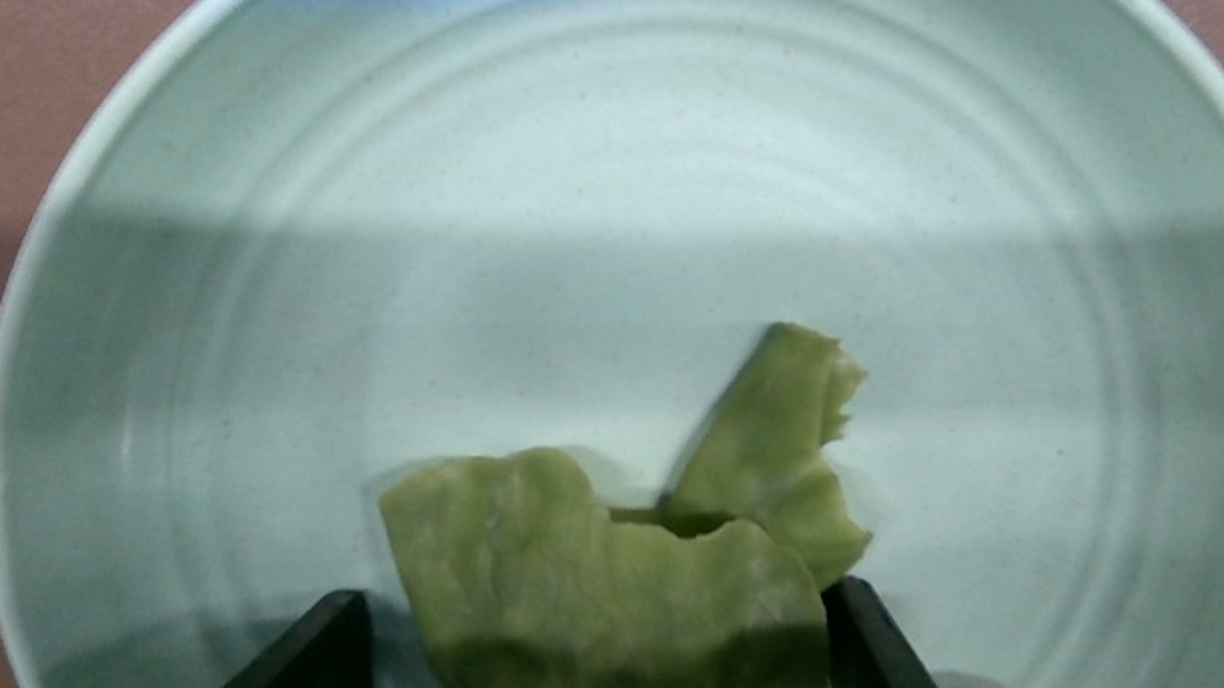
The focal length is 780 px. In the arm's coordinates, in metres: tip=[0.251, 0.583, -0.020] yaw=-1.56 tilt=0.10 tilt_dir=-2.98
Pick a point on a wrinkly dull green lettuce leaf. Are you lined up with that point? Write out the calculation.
Wrinkly dull green lettuce leaf: pixel (597, 646)
Where the gripper would land: (598, 591)
Gap right in the picture ≈ 0.002 m
Gap up in the picture ≈ 0.017 m, ignoring height (the point only appears below the landing spot because of the viewpoint)
Picture right, in the arm's axes = (cos(yaw), sin(yaw)) = (cos(-1.56), sin(-1.56)) = (0.011, -1.000)
Picture up, in the arm's axes = (-sin(yaw), cos(yaw)) = (1.000, 0.011)
Move = gap right * picture right + gap up * picture up = 0.002 * (0.011, -1.000) + 0.017 * (1.000, 0.011) = (0.017, -0.002) m
Target = tip + move = (0.251, 0.583) + (0.017, -0.002) = (0.268, 0.581) m
Length of the move = sqrt(0.017^2 + (-0.002)^2) = 0.017 m
Lined up (within 0.02 m)? 0.017 < 0.02, so yes
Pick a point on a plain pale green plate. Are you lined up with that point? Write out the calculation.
Plain pale green plate: pixel (593, 101)
Where the gripper would land: (598, 591)
Gap right in the picture ≈ 0.003 m
Gap up in the picture ≈ 0.099 m
Picture right, in the arm's axes = (cos(yaw), sin(yaw)) = (cos(-1.56), sin(-1.56)) = (0.011, -1.000)
Picture up, in the arm's axes = (-sin(yaw), cos(yaw)) = (1.000, 0.011)
Move = gap right * picture right + gap up * picture up = 0.003 * (0.011, -1.000) + 0.099 * (1.000, 0.011) = (0.099, -0.002) m
Target = tip + move = (0.251, 0.583) + (0.099, -0.002) = (0.350, 0.581) m
Length of the move = sqrt(0.099^2 + (-0.002)^2) = 0.099 m
Lined up (within 0.02 m)? 0.099 >= 0.02, so no
